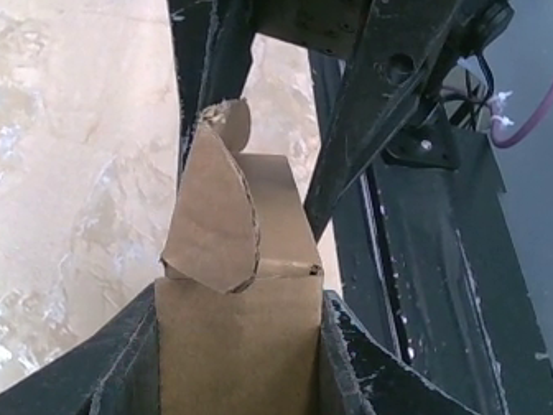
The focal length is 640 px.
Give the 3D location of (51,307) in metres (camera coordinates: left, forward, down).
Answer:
(0.126, 0.361, 0.056)

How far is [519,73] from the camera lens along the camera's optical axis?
65.4 centimetres

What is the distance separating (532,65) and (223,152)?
0.64m

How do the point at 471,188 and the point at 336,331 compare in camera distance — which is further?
the point at 471,188

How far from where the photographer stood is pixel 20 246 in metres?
0.37

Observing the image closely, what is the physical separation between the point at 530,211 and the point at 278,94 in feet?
0.76

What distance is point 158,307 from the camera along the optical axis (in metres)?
0.12

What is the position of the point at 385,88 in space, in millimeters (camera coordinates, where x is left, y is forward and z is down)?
(-32, 185, -34)

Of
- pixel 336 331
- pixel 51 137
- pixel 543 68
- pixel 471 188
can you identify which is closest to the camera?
pixel 336 331

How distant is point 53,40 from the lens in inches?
18.53

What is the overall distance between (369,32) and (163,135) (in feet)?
0.98

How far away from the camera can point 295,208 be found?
0.15 metres

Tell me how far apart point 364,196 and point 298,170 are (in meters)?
0.06

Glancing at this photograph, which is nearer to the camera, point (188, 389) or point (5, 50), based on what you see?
point (188, 389)

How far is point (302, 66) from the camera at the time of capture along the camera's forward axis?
0.55 m

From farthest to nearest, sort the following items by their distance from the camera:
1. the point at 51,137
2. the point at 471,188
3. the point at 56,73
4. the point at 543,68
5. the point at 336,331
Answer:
the point at 543,68
the point at 471,188
the point at 56,73
the point at 51,137
the point at 336,331

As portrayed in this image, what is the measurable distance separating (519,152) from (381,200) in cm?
17.1

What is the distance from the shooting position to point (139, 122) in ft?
1.50

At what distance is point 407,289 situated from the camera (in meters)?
0.45

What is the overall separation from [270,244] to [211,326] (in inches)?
0.79

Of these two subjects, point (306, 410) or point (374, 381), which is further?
point (306, 410)

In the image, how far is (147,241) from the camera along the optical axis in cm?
40.5

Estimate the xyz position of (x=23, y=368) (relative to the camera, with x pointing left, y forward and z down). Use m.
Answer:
(0.132, 0.337, 0.084)
